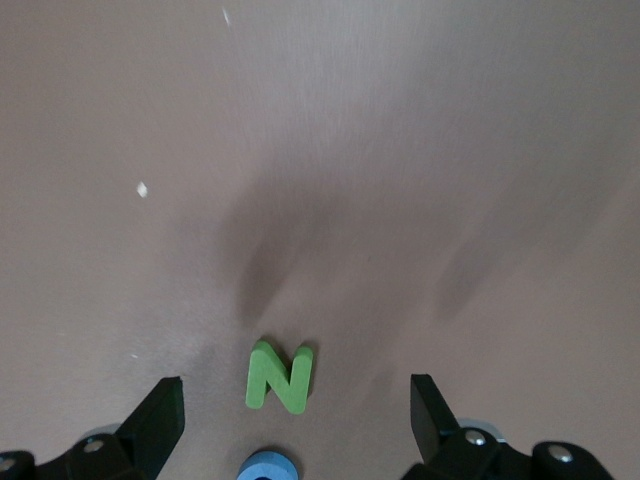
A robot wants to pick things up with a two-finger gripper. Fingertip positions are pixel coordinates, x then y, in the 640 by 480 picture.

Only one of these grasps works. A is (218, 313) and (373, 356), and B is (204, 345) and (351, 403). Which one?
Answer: B

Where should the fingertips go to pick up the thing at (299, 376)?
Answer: [[227, 370], [331, 382]]

